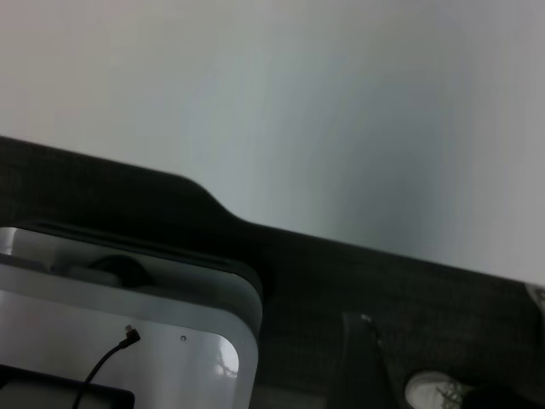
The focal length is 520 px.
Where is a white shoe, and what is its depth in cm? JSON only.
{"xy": [430, 389], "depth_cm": 143.7}
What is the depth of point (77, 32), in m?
0.378
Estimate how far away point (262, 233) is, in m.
1.407
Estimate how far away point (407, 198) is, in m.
0.399
